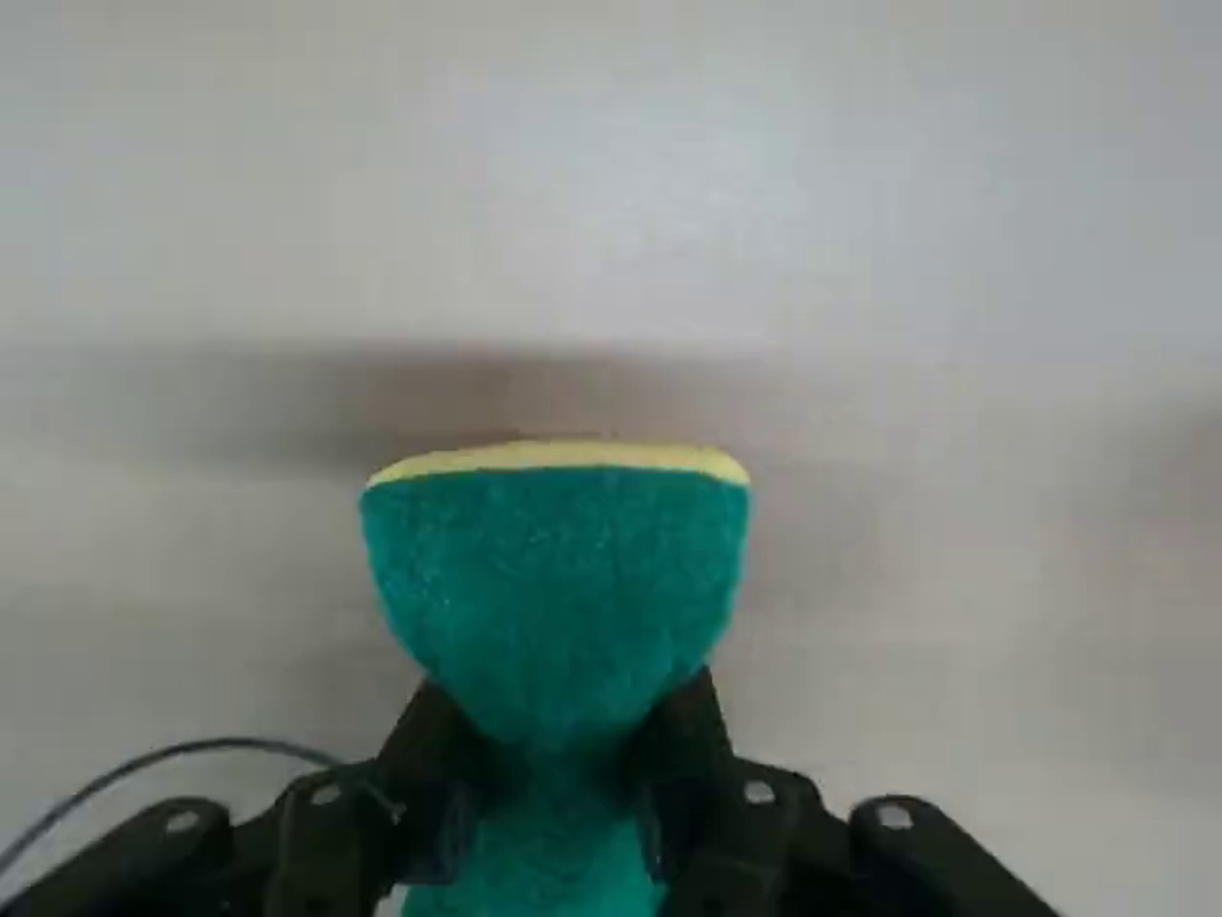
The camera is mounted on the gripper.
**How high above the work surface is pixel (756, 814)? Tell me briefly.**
It's 0.10 m up.

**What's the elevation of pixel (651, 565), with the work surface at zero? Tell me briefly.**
Its height is 0.07 m.

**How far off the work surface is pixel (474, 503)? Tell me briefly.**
It's 0.06 m up.

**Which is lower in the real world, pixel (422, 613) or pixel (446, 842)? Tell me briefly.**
Pixel (422, 613) is lower.

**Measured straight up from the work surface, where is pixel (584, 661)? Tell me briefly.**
It's 0.07 m up.

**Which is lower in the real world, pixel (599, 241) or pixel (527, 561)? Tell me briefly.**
Pixel (599, 241) is lower.

